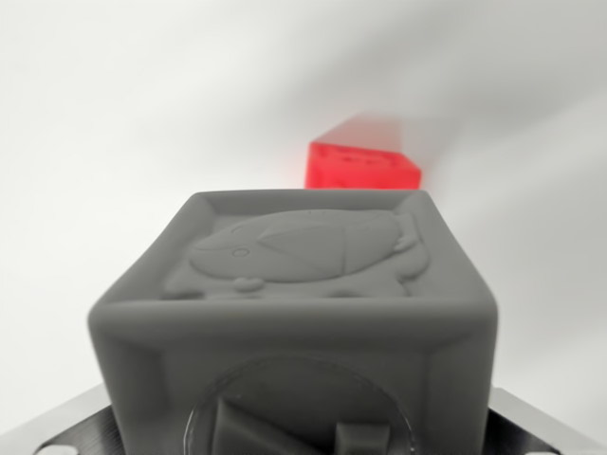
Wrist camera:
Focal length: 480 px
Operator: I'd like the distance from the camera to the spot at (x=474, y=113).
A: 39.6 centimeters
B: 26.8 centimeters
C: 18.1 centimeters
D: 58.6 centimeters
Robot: B
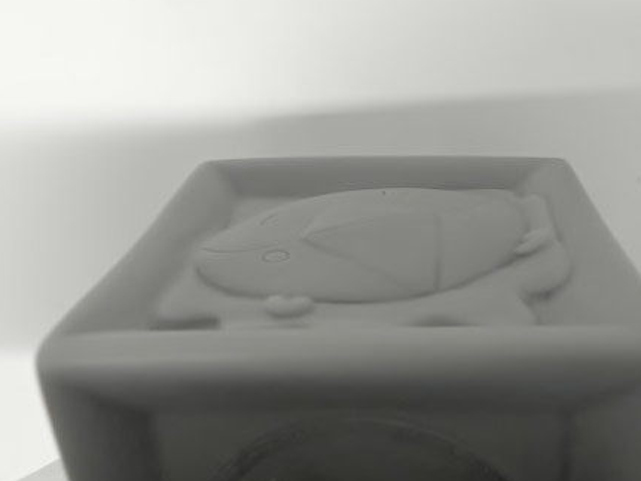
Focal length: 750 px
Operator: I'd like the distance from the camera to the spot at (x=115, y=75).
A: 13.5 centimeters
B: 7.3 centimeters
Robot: A
